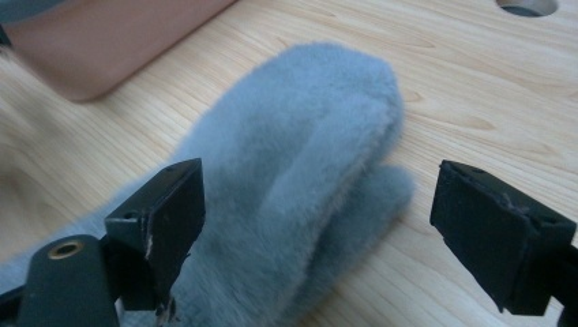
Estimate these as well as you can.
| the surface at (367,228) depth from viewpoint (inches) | 5.7 |
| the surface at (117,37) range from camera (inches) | 9.2 |
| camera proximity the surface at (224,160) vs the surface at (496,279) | surface at (496,279) |
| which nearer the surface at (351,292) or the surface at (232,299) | surface at (232,299) |
